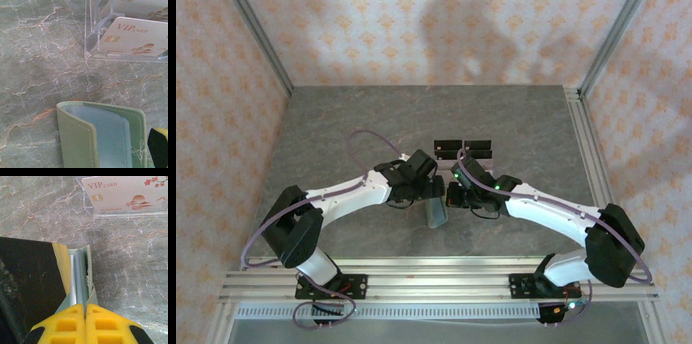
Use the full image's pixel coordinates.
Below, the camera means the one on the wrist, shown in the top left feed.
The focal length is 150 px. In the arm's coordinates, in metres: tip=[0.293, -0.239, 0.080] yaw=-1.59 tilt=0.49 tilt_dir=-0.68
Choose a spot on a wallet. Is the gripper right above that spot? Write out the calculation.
Wallet: at (103, 137)
Going straight down, the gripper lands at: (55, 111)
Gap right in the picture: about 0.036 m
Gap up in the picture: about -0.018 m
Picture right, in the arm's axes = (cos(yaw), sin(yaw)) = (cos(-1.59), sin(-1.59)) = (-0.019, -1.000)
Picture up, in the arm's axes = (-sin(yaw), cos(yaw)) = (1.000, -0.019)
Move = gap right * picture right + gap up * picture up = 0.036 * (-0.019, -1.000) + (-0.018) * (1.000, -0.019) = (-0.019, -0.036) m
Goal = tip + move = (0.293, -0.239) + (-0.019, -0.036) = (0.274, -0.275) m
Length of the move = sqrt((-0.019)^2 + (-0.036)^2) = 0.041 m
Lined up (within 0.02 m)? 0.041 >= 0.02, so no
